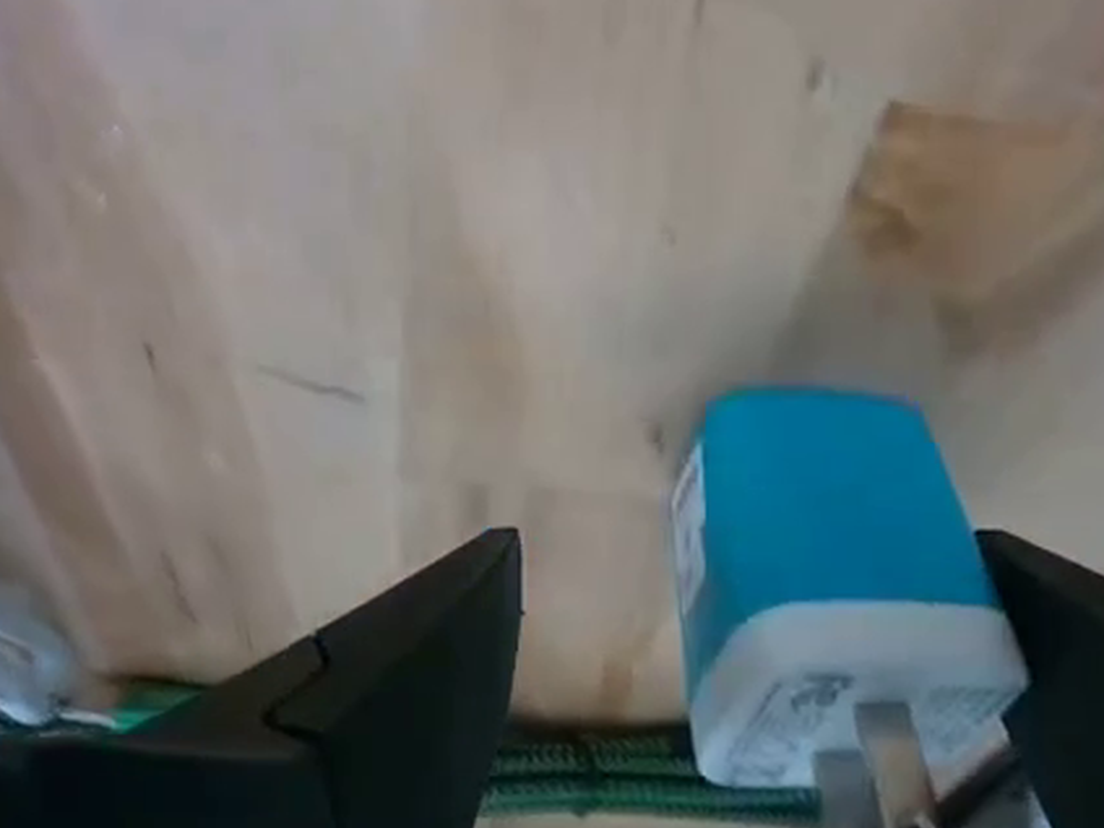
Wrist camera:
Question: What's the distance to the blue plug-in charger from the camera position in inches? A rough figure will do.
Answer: 3 inches

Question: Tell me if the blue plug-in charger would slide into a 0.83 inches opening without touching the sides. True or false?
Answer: False

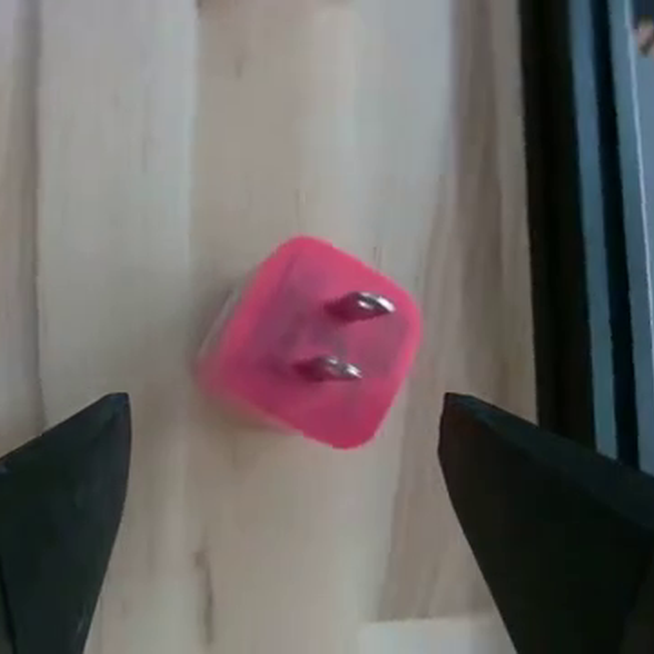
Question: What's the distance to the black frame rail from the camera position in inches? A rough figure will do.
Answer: 6 inches

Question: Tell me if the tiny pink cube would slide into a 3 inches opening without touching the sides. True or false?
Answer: True

